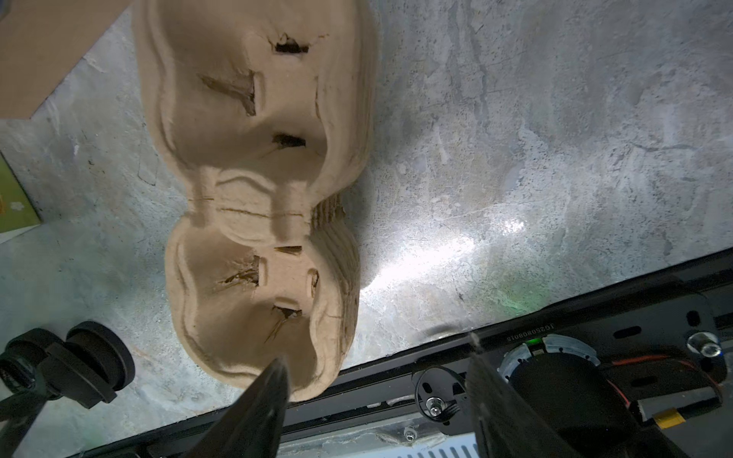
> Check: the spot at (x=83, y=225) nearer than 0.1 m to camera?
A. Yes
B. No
B
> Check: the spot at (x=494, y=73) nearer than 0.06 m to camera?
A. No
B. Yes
A
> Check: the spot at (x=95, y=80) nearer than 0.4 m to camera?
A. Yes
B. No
A
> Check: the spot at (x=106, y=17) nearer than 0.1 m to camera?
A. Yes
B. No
B
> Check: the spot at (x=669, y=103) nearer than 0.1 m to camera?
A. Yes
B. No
B
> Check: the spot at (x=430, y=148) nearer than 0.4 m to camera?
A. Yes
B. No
A
